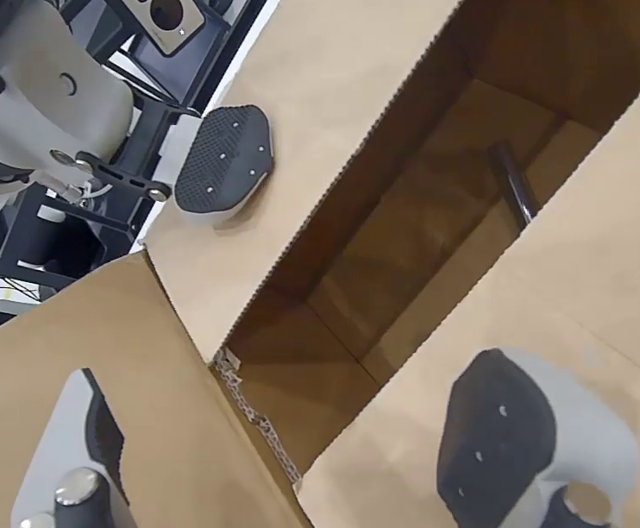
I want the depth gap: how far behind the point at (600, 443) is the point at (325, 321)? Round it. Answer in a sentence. The range offset of the point at (325, 321) beyond the point at (600, 443) is 28 centimeters.
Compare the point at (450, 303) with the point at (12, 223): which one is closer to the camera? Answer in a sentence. In this photo, of the point at (450, 303) and the point at (12, 223), the one closer to the camera is the point at (450, 303).
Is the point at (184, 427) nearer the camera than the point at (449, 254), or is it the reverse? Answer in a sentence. Between the point at (184, 427) and the point at (449, 254), the one closer to the camera is the point at (184, 427).
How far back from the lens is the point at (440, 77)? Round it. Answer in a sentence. The image puts the point at (440, 77) at a depth of 29 centimeters.
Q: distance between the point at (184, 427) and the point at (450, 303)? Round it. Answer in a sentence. Measured in 3D, the distance from the point at (184, 427) to the point at (450, 303) is 19 centimeters.
